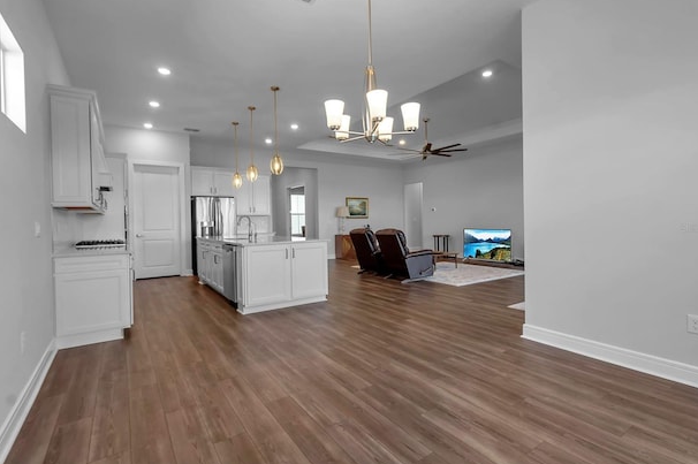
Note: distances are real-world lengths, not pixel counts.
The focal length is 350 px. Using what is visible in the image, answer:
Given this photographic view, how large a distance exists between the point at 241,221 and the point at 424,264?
4.62 meters

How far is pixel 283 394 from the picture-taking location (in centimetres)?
228

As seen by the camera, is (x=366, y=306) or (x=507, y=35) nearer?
(x=507, y=35)

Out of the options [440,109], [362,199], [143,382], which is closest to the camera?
[143,382]

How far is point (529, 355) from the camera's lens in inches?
112

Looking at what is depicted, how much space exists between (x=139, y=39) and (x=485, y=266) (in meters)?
7.66

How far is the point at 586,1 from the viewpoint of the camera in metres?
2.74

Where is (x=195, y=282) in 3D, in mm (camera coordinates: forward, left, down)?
(6592, 2894, 955)

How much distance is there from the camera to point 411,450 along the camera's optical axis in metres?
1.70

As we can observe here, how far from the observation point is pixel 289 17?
3.28 meters

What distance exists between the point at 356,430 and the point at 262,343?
1611mm

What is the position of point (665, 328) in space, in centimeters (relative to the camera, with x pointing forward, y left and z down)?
(242, -223, 68)

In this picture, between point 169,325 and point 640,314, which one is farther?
point 169,325

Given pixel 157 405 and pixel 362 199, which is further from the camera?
pixel 362 199

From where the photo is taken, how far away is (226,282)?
192 inches

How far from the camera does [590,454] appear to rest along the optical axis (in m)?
1.64

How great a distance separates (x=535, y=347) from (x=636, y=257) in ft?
3.51

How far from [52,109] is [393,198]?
958cm

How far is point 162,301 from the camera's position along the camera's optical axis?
507 centimetres

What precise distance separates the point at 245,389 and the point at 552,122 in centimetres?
325

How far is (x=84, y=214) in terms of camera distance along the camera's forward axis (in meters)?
4.88

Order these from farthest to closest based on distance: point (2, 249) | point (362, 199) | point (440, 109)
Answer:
point (362, 199)
point (440, 109)
point (2, 249)

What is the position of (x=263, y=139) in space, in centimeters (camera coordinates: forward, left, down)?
(815, 201, -217)
